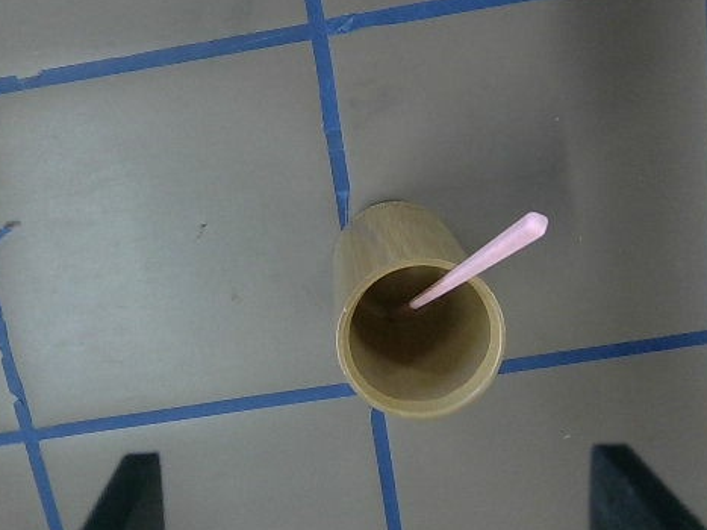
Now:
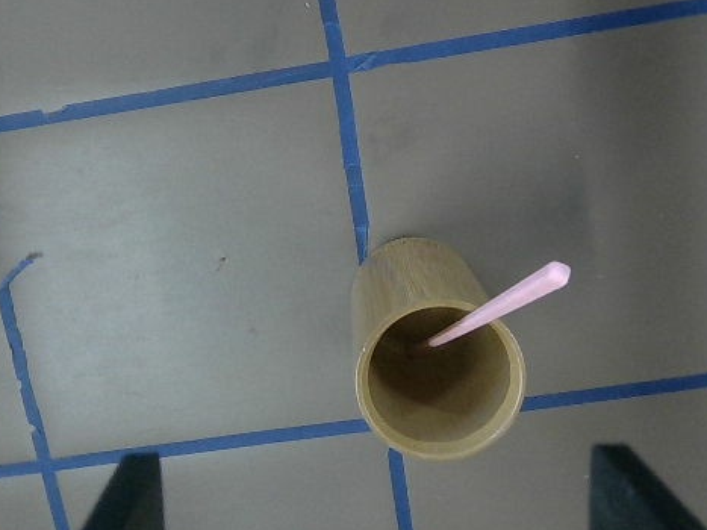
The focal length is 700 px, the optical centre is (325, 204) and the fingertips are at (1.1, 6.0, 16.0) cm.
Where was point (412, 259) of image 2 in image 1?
[393, 222]
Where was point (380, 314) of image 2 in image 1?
[361, 274]
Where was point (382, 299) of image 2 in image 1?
[362, 260]
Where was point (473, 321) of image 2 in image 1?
[453, 279]
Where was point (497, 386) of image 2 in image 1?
[477, 346]
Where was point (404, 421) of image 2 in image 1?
[386, 382]
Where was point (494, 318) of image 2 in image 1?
[473, 275]
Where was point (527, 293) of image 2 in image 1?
[505, 246]
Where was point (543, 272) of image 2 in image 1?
[521, 223]
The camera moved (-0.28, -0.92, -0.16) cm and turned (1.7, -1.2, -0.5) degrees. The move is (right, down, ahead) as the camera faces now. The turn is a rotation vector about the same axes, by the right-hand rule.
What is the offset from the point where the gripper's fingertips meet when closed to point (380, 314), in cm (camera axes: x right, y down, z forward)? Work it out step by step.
Same point in image 1: (361, 274)
Lens distortion: small
Without the rotation = (361, 274) rotated by (-1.7, 1.2, 0.5) degrees = (375, 296)
Shift in y = 296 - 314 = -18 px
Pixels from centre = 296 - 204 = 92 px
Depth = (focal length * move down - pixels from centre * move ahead) / shift = (700 * (-0.92) - 92 * (-0.16)) / (-18) = (-644 - (-14.72)) / (-18) = -629.28 / (-18) = 35.0 cm
Right of the camera = (x - centre x) * depth / focal length = (380 - 325) * 35.0 / 700 = 2.8 cm
Down from the camera = (y - centre y) * depth / focal length = (314 - 204) * 35.0 / 700 = 5.5 cm
Offset = (right, down, depth) - fingertips = (2.8, 5.5, 35.0) - (1.1, 6.0, 16.0) = (1.7, -0.5, 19.0) cm
Between the fingers? no
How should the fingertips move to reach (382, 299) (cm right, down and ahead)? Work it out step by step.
Same point in image 1: (362, 260)
Lens distortion: small
Without the rotation = (362, 260) rotated by (-1.7, 1.2, 0.5) degrees = (376, 281)
Shift in y = 281 - 299 = -18 px
Pixels from centre = 281 - 204 = 77 px
Depth = (focal length * move down - pixels from centre * move ahead) / shift = (700 * (-0.92) - 77 * (-0.16)) / (-18) = (-644 - (-12.32)) / (-18) = -631.68 / (-18) = 35.1 cm
Right of the camera = (x - centre x) * depth / focal length = (382 - 325) * 35.1 / 700 = 2.9 cm
Down from the camera = (y - centre y) * depth / focal length = (299 - 204) * 35.1 / 700 = 4.8 cm
Offset = (right, down, depth) - fingertips = (2.9, 4.8, 35.1) - (1.1, 6.0, 16.0) = (1.8, -1.2, 19.1) cm
Between the fingers? no
